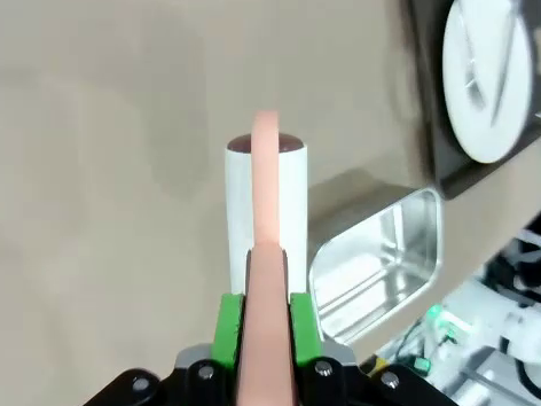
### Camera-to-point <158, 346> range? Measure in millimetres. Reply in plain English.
Roughly 360 mm.

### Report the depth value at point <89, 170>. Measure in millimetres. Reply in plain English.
294 mm or so.

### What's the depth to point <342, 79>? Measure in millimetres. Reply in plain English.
Around 402 mm.

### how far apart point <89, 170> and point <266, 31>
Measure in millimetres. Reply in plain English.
Somewhere around 190 mm.

